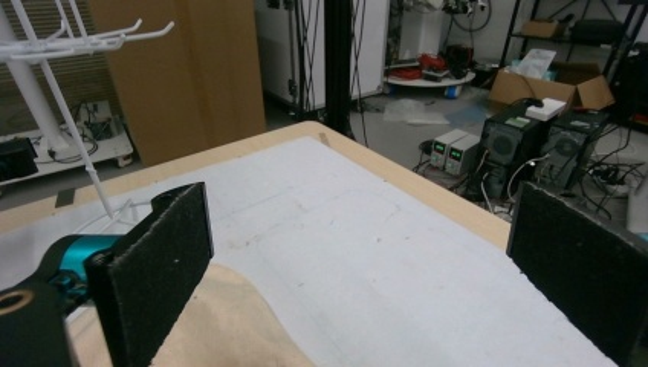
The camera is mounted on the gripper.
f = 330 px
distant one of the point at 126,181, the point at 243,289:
the point at 126,181
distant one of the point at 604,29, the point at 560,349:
the point at 604,29
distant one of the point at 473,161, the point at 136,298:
the point at 473,161
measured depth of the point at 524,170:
59.8in
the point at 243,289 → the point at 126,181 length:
14.0in
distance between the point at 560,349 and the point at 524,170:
57.8in
